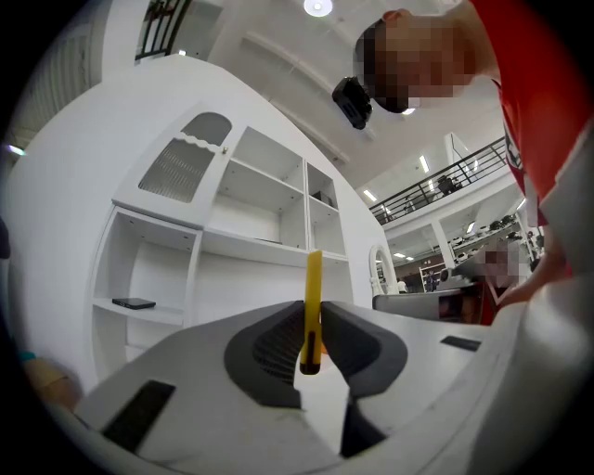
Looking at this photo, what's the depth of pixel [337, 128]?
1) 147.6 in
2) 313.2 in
1)

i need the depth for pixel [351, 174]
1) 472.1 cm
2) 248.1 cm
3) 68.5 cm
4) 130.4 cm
1)

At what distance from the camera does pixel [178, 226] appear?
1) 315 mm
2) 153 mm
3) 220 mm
1)

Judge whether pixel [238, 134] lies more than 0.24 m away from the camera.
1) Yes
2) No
1)

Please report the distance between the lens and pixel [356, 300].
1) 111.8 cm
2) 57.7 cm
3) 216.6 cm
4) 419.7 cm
1)

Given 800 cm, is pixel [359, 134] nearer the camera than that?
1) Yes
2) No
1)

